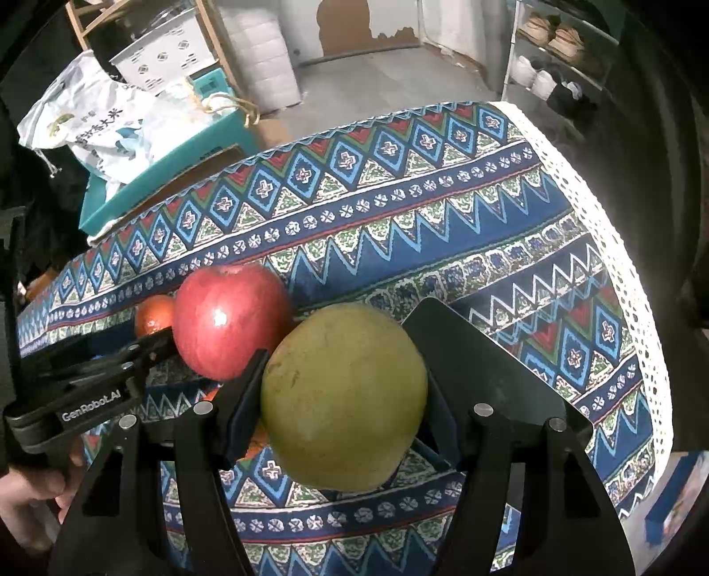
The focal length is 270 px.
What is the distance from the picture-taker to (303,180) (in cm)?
20.5

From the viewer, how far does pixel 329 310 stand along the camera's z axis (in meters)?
0.098

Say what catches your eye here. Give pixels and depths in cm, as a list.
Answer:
- apple [231, 319]: 12.0 cm
- orange [153, 313]: 15.3 cm
- yellow-green fruit [344, 395]: 7.5 cm

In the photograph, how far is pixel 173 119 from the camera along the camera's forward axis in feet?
1.052

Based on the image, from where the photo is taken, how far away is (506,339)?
0.149 meters

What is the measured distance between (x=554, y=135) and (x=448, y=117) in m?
0.759

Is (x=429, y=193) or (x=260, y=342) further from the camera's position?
(x=429, y=193)

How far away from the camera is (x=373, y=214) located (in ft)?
0.649

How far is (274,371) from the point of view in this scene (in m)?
0.089

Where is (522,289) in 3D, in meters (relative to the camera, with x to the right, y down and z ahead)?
(0.120, 0.002, 0.154)

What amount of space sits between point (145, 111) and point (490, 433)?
0.654 m

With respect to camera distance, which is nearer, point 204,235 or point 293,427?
point 293,427

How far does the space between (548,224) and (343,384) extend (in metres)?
0.192

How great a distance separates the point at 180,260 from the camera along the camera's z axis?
0.204m

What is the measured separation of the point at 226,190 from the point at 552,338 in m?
0.275

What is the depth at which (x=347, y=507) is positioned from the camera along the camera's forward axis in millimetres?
126

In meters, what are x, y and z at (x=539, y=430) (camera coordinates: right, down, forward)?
(0.064, 0.046, 0.062)

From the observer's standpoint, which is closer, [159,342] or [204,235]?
[159,342]
